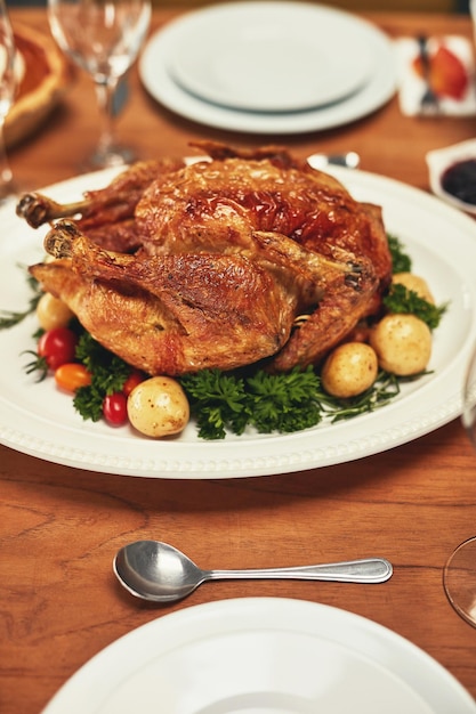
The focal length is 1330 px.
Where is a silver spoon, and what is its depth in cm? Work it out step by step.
Pixel: (184, 575)
Opposite edges: (113, 568), (389, 573)
Span in pixels = sqrt((389 - 113)^2 + (573 - 568)^2) = 276 px
Physical span: about 18.3 cm
Distance from the camera = focal length * physical span / span in pixels = 1330 * 18.3 / 276 = 88.2 cm
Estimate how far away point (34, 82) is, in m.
1.346
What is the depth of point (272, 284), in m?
0.964
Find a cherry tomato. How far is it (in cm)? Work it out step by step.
Pixel: (57, 347)
Opposite edges: (47, 364), (70, 330)
Span in pixels = sqrt((70 - 47)^2 + (364 - 330)^2) = 41 px
Physical span: about 3.2 cm
Distance from the camera = focal length * physical span / span in pixels = 1330 * 3.2 / 41 = 103.8 cm
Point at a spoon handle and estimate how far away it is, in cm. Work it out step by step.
Pixel: (316, 571)
Opposite edges: (204, 574), (392, 569)
Span in pixels = sqrt((392 - 204)^2 + (574 - 569)^2) = 188 px
Physical span: about 12.5 cm
Distance from the camera = focal length * physical span / span in pixels = 1330 * 12.5 / 188 = 88.4 cm
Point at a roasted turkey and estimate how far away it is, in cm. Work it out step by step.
Pixel: (216, 262)
Opposite edges: (34, 266), (390, 262)
Span in pixels = sqrt((390 - 34)^2 + (266 - 262)^2) = 356 px
Physical span: about 26.2 cm
Distance from the camera = focal length * physical span / span in pixels = 1330 * 26.2 / 356 = 97.9 cm
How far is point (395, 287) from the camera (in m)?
1.051
